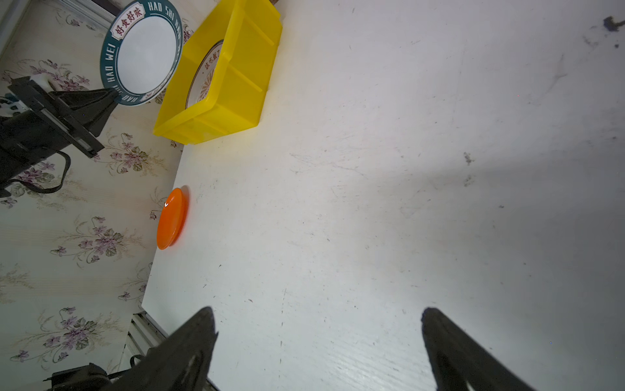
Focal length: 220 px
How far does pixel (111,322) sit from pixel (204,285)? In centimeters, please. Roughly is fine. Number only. 43
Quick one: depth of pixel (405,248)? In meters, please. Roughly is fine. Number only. 0.19
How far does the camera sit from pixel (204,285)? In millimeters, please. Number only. 398
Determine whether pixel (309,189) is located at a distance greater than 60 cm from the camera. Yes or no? no
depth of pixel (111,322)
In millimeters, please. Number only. 586
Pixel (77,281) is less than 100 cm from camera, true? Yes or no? yes
